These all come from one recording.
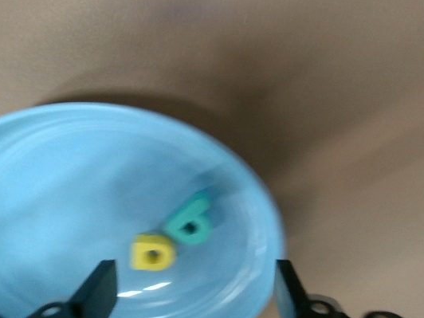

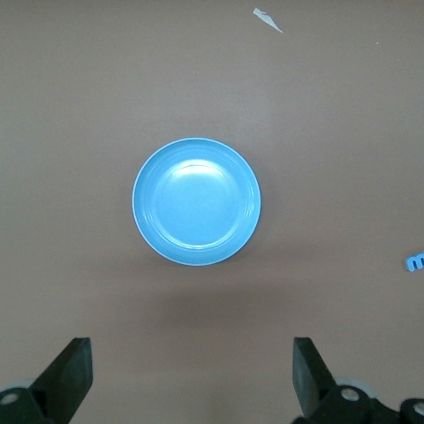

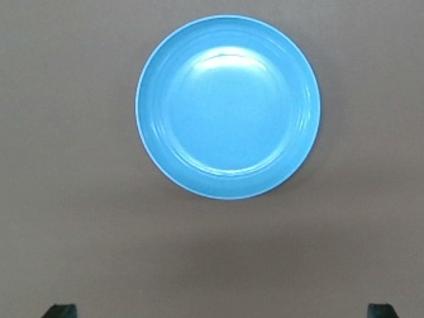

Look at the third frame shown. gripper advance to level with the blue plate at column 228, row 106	39 centimetres.
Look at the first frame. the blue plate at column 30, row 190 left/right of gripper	Left.
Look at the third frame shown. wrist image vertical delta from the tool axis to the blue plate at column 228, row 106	Up 5 centimetres.
